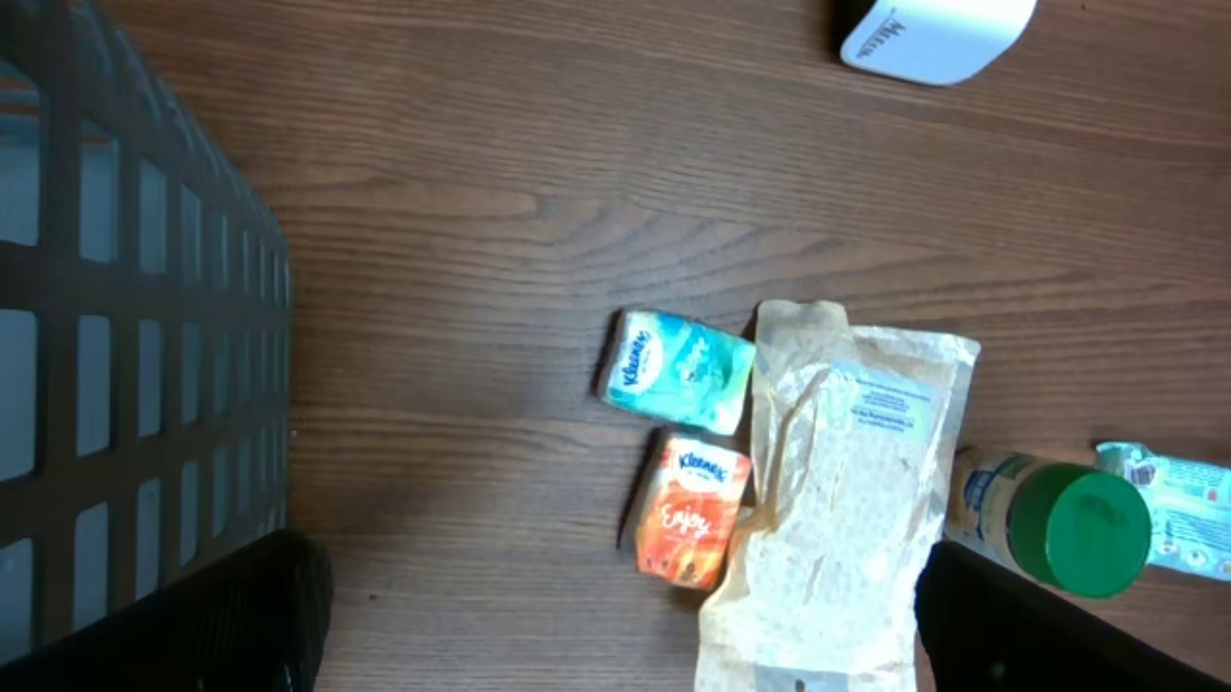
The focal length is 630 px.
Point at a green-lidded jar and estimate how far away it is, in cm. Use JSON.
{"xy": [1049, 516], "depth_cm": 31.2}
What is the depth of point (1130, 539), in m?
0.32
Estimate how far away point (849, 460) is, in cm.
33.7
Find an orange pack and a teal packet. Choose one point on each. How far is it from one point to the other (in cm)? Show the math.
Orange pack: at (685, 508), depth: about 33.2 cm
Teal packet: at (678, 368), depth: about 32.7 cm
Offset across the image: about 7.5 cm
Depth offset = 33.2 - 32.7 = 0.5 cm
Distance = sqrt(offset across the image^2 + depth offset^2) = sqrt(7.5^2 + 0.5^2) = 7.5 cm
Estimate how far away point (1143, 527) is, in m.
0.32
